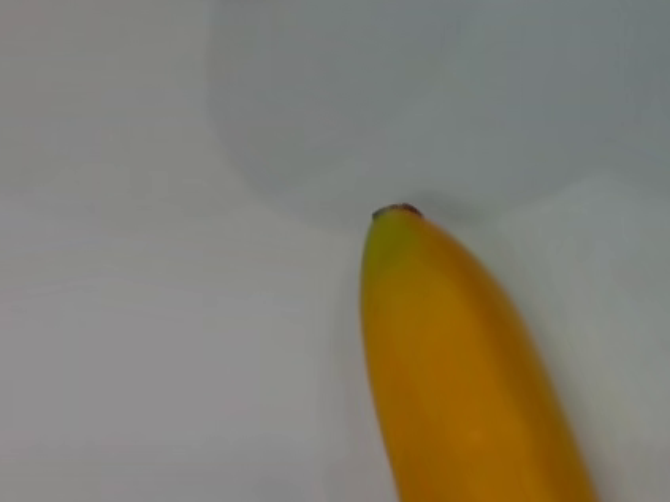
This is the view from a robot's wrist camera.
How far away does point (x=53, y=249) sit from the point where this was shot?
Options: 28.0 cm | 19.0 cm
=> 28.0 cm
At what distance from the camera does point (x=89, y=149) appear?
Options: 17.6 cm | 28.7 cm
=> 28.7 cm
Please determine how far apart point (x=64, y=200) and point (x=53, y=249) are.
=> 1.5 cm
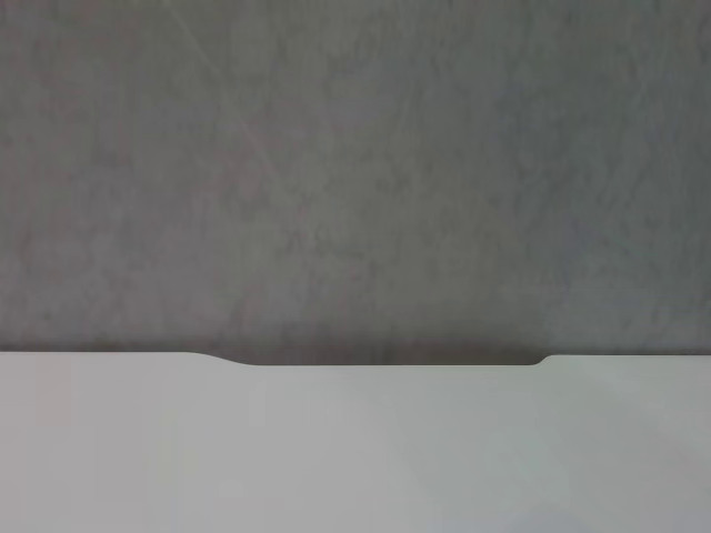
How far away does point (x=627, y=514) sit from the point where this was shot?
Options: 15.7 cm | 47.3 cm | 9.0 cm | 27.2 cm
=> 47.3 cm
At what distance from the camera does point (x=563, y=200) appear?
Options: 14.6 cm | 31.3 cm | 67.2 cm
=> 67.2 cm
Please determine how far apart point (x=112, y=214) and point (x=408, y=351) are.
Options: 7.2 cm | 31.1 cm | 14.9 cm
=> 31.1 cm
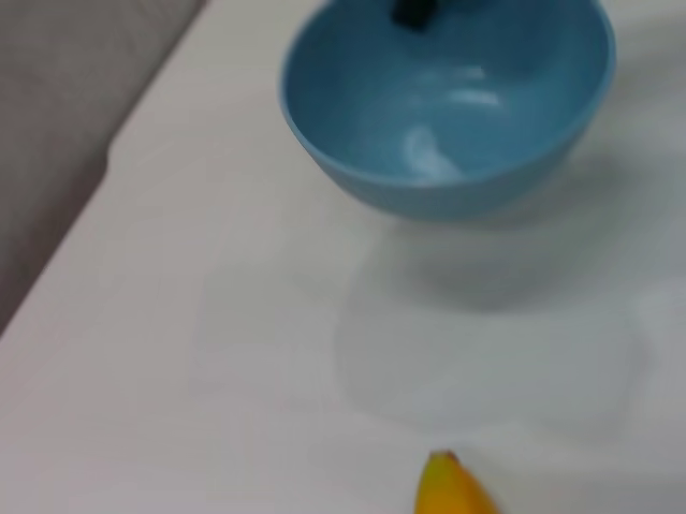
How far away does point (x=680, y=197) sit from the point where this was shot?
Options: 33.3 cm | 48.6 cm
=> 33.3 cm
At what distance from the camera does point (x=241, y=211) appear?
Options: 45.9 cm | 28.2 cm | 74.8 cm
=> 45.9 cm
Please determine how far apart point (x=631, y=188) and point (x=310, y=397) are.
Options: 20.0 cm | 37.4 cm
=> 20.0 cm
